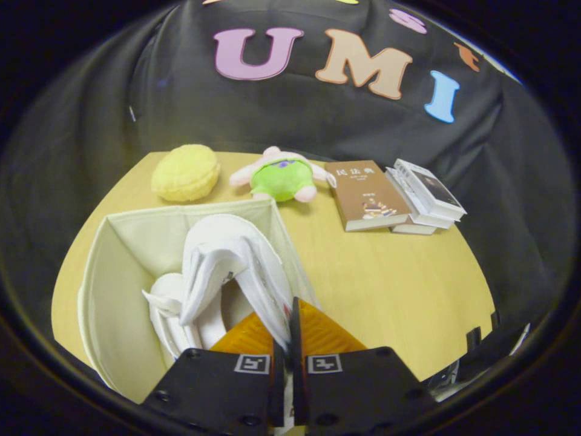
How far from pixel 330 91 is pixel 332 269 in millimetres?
720

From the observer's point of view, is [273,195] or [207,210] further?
[273,195]

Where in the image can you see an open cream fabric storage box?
(108, 260)

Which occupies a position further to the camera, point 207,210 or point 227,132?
point 227,132

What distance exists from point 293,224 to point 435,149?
2.788 ft

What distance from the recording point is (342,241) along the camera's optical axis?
1.358ft

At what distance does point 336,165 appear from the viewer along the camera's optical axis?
60.0 centimetres

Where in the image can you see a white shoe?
(238,254)

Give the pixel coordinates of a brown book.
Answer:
(368, 195)

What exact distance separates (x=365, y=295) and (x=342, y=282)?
0.183 feet

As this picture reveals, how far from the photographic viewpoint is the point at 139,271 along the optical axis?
19.4cm

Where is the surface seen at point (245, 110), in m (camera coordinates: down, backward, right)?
(-0.495, -0.671, -0.180)

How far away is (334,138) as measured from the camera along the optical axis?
77.2 cm

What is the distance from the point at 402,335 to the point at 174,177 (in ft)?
1.908

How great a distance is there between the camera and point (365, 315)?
0.953ft

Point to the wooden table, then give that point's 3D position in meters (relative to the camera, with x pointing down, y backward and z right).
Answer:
[383,284], at (0.152, -0.345, 0.186)

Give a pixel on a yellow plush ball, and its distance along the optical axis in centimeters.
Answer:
(185, 172), 37.6 centimeters

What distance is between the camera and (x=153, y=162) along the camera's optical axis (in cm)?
58.2

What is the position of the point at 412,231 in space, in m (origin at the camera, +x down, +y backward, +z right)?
(0.040, -0.472, 0.335)

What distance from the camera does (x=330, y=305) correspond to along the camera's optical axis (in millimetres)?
300

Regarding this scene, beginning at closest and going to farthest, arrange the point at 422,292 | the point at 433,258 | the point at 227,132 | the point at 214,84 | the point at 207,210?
the point at 207,210
the point at 422,292
the point at 433,258
the point at 214,84
the point at 227,132

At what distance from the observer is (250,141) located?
78.7 centimetres
